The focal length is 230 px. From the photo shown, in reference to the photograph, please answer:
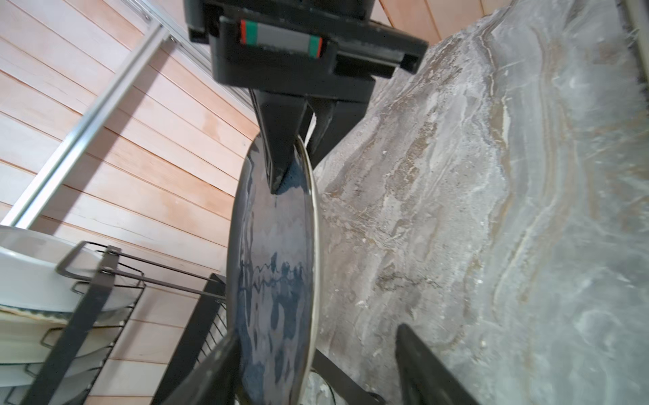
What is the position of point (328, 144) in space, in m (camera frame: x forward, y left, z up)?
(0.128, -0.006, 0.034)

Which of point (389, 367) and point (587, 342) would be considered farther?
point (389, 367)

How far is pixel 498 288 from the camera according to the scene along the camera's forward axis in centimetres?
20.2

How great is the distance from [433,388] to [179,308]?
0.669 meters

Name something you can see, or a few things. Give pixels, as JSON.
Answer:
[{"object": "plate", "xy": [274, 262]}]

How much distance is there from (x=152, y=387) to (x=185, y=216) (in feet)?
1.245

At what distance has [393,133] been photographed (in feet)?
1.231

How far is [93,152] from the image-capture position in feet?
1.638

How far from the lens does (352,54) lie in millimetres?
94

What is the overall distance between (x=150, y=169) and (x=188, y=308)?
13.50 inches

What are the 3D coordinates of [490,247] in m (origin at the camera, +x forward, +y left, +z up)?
(0.218, -0.166, -0.035)

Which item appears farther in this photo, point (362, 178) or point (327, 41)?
point (362, 178)

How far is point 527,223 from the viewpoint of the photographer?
0.676 ft

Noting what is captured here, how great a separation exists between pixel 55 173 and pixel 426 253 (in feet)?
2.160

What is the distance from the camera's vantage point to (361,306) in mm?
285

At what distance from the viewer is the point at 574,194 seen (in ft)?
0.632

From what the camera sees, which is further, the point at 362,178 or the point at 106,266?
the point at 362,178

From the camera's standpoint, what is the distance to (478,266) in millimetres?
219
